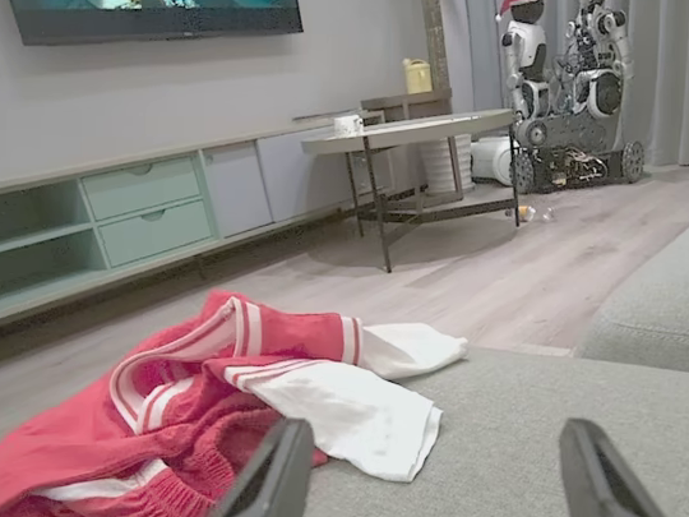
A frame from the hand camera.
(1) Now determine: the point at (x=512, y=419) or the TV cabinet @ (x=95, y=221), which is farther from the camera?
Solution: the TV cabinet @ (x=95, y=221)
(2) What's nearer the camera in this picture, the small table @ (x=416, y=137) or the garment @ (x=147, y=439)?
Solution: the garment
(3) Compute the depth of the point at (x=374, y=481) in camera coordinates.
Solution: about 1.1 ft
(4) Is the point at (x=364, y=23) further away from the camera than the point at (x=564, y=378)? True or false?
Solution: true
